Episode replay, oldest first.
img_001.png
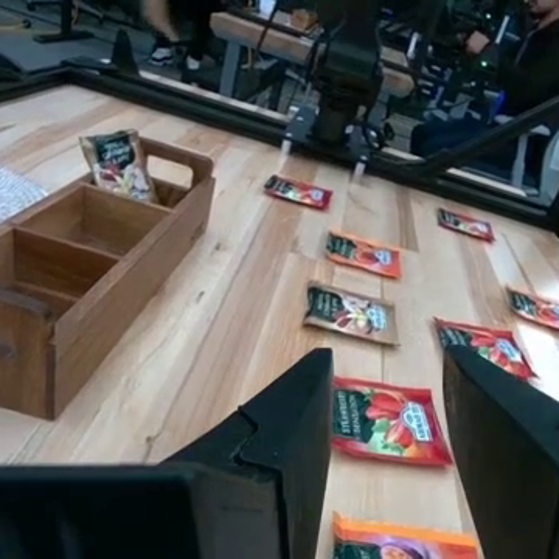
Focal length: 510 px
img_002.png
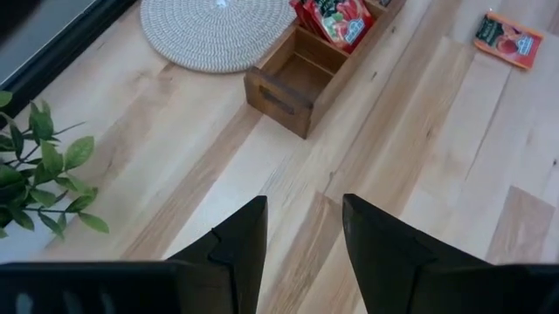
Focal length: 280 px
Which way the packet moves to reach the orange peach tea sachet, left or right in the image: right.
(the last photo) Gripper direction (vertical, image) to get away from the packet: down.
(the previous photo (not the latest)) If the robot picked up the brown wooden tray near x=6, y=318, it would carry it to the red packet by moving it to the right in the frame.
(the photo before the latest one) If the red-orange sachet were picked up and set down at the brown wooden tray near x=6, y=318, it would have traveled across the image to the left.
